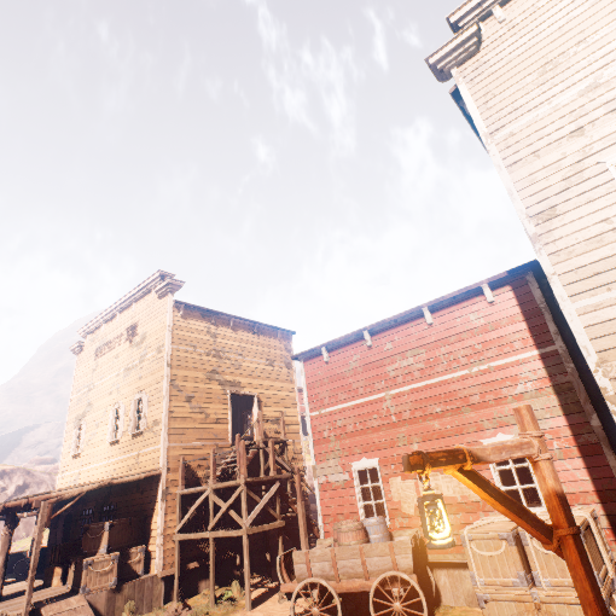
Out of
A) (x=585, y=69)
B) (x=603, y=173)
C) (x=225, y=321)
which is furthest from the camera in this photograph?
(x=225, y=321)

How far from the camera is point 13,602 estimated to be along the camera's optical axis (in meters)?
12.7

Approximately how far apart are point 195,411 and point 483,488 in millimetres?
14864

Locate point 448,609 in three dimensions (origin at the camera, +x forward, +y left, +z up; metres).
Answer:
(9.36, -3.21, -6.84)

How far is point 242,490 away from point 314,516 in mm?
15936

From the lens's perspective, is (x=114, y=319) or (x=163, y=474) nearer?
(x=163, y=474)

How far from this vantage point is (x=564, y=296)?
665cm

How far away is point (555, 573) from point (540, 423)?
124 inches

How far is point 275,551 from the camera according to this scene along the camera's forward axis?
17755 mm

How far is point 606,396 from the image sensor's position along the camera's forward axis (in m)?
6.03

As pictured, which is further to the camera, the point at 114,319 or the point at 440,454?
the point at 114,319

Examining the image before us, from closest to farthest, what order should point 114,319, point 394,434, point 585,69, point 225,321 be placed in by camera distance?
point 585,69 < point 394,434 < point 225,321 < point 114,319

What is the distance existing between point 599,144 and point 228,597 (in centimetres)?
1608

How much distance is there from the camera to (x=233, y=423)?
2497 centimetres

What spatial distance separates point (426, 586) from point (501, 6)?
561 inches

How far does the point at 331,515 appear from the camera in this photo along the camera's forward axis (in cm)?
1216

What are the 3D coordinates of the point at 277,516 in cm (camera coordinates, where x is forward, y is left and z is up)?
(1352, 103, -690)

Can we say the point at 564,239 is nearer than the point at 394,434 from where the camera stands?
Yes

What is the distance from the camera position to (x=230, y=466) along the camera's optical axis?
635 inches

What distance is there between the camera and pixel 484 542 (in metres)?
7.50

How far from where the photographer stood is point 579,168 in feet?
22.7

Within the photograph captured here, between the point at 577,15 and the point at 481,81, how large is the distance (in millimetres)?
2040

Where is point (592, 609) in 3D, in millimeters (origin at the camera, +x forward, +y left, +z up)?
(3524, -2457, -2586)
